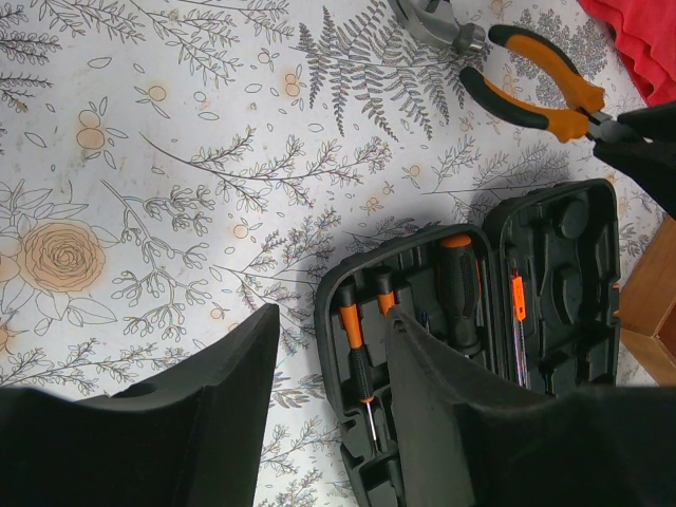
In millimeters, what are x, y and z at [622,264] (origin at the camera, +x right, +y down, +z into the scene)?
(307, 6, 441)

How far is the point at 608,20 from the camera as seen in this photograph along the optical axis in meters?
0.344

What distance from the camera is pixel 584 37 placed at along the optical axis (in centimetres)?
35.0

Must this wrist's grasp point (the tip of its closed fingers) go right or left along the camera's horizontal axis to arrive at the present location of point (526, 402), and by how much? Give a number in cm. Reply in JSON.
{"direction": "right", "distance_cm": 3.3}

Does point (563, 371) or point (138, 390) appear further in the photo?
point (563, 371)

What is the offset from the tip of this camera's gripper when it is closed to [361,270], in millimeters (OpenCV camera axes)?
(19, -11, 127)

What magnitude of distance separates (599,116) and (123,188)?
300 millimetres

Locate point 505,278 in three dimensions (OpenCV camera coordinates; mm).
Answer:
(131, 15, 324)

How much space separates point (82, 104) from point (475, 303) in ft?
0.920

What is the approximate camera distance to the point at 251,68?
241 mm

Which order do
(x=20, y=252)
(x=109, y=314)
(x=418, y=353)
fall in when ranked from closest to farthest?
(x=418, y=353)
(x=20, y=252)
(x=109, y=314)

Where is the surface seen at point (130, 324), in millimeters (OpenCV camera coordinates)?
(-123, 39, 240)

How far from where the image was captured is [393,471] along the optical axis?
1.061ft

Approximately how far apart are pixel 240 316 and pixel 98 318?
0.081 metres

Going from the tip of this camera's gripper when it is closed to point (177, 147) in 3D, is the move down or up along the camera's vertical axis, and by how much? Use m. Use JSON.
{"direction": "up", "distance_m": 0.082}

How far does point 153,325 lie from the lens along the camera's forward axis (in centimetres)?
24.5

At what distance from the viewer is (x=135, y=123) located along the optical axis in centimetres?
22.1

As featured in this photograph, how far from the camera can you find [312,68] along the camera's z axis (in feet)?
0.839

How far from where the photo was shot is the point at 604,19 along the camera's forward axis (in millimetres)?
344

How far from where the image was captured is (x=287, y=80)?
9.87 inches

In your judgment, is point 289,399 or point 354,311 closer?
point 354,311

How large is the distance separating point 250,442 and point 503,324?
27.9 centimetres

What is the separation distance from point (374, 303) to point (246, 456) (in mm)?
186

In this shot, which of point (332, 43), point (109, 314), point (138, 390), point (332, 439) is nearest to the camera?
point (138, 390)

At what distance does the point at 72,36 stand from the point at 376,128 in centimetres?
17.9

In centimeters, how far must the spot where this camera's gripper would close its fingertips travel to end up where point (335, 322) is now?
12.3

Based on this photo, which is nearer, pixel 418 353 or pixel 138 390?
pixel 138 390
